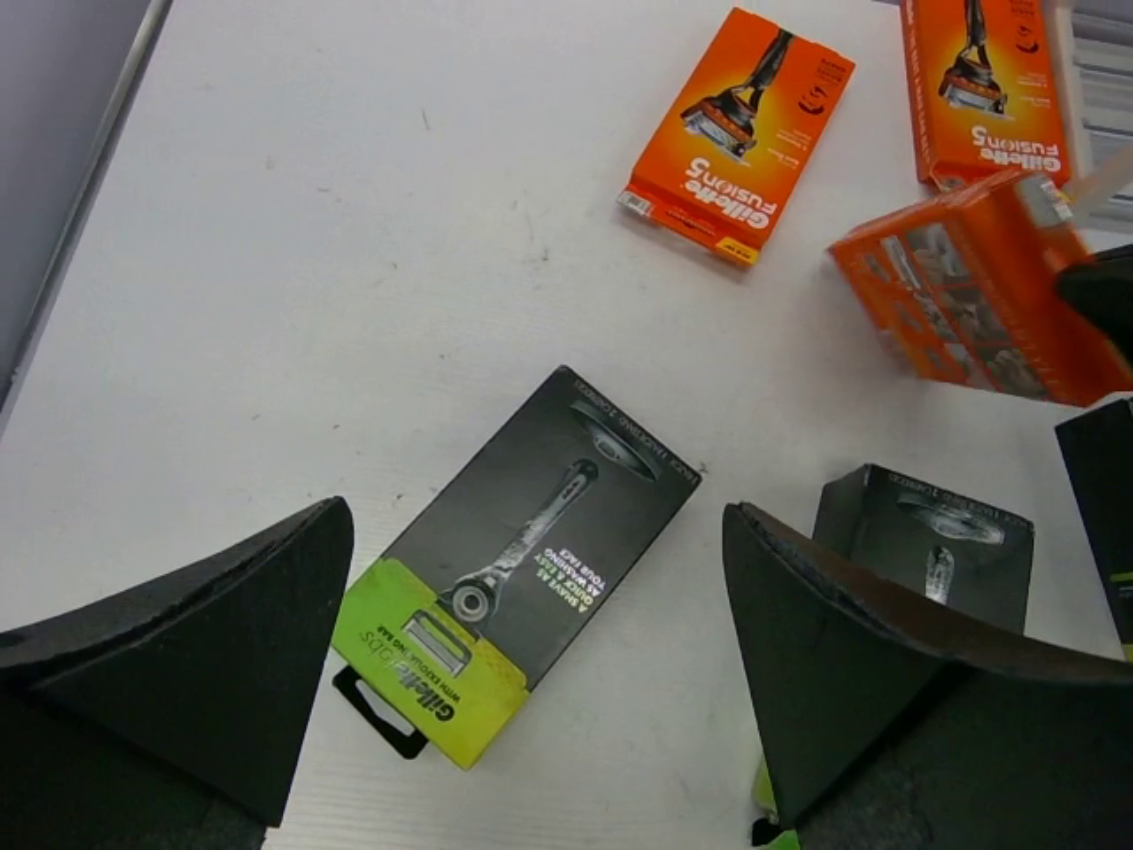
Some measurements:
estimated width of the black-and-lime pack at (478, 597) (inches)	3.7
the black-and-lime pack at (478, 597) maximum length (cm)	18.0
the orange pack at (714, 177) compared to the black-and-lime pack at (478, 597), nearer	black-and-lime pack
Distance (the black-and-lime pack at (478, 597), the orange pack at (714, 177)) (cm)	30.8
